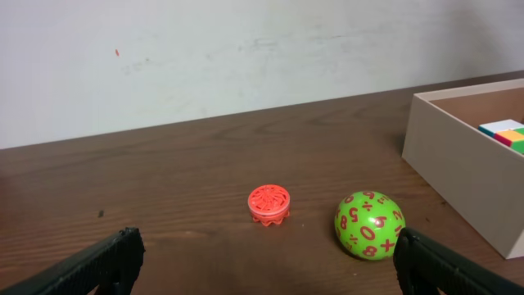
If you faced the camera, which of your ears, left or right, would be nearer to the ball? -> left
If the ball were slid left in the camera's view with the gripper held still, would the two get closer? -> yes
